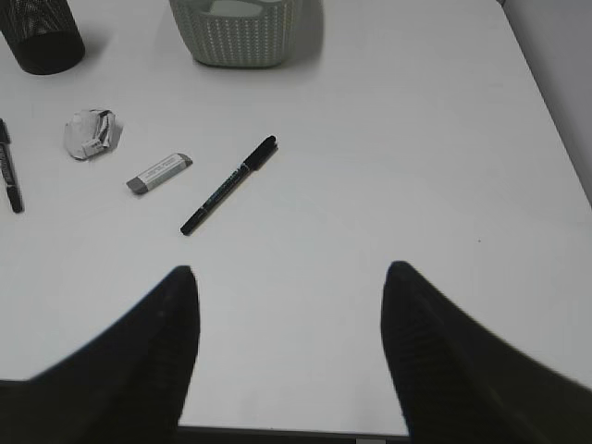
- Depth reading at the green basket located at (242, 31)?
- Around 492mm.
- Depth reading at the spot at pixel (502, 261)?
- Around 388mm.
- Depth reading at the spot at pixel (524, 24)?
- Around 606mm.
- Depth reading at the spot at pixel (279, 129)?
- Around 483mm.
